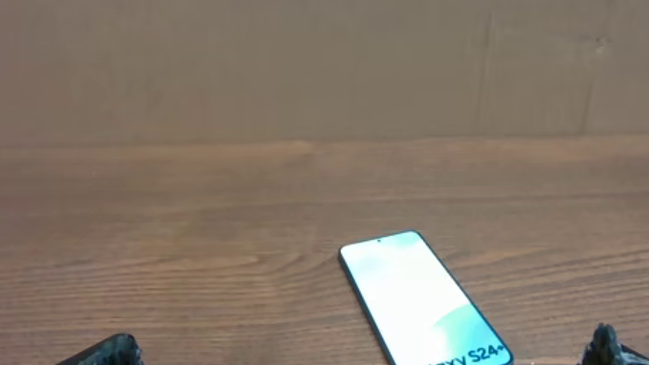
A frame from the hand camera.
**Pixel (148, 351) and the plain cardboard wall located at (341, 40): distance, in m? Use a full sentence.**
The distance separating pixel (148, 351) and the plain cardboard wall located at (341, 40) is roughly 0.406 m.

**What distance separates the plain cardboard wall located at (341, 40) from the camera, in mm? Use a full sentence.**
The depth of the plain cardboard wall located at (341, 40) is 570 mm.

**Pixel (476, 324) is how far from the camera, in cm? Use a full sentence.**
From the viewpoint of this photo, pixel (476, 324) is 30.5 cm away.

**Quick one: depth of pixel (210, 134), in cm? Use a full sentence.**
The depth of pixel (210, 134) is 63.5 cm.

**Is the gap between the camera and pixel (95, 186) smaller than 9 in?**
No

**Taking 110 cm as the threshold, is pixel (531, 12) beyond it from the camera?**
No

